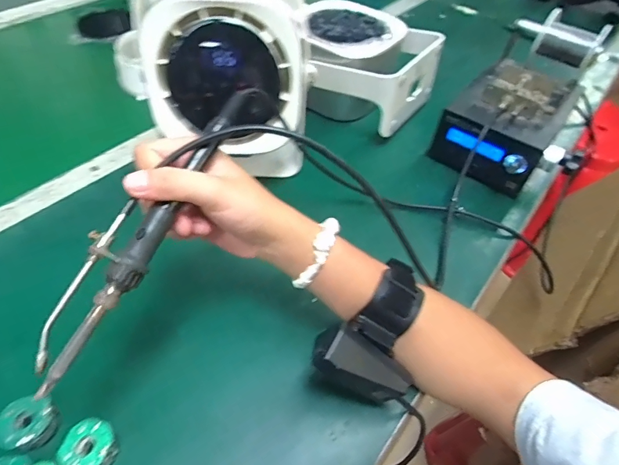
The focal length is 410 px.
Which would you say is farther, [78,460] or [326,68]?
[326,68]

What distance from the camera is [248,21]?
36.0cm

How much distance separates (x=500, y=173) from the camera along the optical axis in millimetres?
476

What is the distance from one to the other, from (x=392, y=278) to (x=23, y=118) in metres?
1.033

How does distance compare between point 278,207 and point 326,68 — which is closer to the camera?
point 278,207

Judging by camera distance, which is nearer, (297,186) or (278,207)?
(278,207)

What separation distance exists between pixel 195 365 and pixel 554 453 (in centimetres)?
26.6

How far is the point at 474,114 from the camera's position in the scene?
46.5 cm

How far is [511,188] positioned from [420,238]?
0.132 meters

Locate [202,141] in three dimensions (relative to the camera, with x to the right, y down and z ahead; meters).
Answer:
(-0.068, -0.058, 0.258)

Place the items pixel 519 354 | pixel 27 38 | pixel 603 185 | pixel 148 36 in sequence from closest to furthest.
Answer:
pixel 519 354 < pixel 148 36 < pixel 603 185 < pixel 27 38

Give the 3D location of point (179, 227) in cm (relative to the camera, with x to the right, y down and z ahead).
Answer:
(-8.3, -0.3, 25.9)

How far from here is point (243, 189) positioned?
0.267m

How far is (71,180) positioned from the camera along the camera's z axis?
443 mm

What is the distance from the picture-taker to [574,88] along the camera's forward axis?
52.4cm

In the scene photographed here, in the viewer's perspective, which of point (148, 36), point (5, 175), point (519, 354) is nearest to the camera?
point (519, 354)

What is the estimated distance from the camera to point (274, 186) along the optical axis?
495 mm

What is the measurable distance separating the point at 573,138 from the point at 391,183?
0.930 ft

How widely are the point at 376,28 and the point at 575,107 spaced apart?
31.9 cm

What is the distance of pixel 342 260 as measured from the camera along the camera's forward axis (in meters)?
0.304

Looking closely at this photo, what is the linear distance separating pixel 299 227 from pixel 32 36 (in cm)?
93.2

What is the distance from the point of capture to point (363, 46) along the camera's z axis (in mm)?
494

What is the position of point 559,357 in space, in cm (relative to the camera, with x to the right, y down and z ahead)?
(26.1, 13.0, 42.5)
